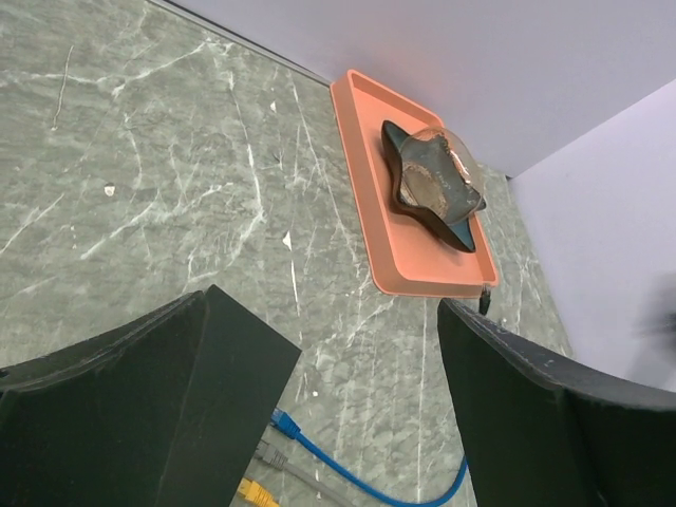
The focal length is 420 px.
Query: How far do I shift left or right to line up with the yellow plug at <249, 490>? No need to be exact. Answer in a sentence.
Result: The side offset from the fingertips to the yellow plug at <249, 490> works out to 2 inches left.
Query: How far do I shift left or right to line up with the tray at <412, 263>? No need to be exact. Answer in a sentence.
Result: The side offset from the fingertips to the tray at <412, 263> works out to 4 inches right.
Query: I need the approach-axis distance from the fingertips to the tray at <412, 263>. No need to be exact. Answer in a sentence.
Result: The gripper's remaining advance to be level with the tray at <412, 263> is 10 inches.
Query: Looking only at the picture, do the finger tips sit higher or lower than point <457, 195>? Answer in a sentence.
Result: In the picture, the finger tips appear lower than point <457, 195>.
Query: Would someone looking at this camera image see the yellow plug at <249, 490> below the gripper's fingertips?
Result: Yes.
